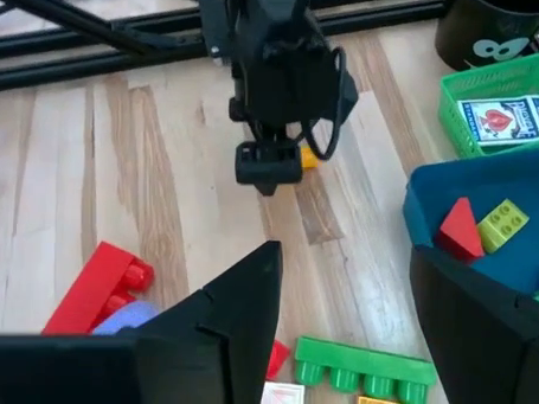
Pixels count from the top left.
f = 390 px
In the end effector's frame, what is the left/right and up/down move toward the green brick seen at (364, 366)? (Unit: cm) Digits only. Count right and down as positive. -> 3.7, 21.1
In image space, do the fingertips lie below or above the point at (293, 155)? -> below
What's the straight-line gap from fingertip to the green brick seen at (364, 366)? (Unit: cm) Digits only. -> 27.4
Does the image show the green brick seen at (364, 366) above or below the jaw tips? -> below
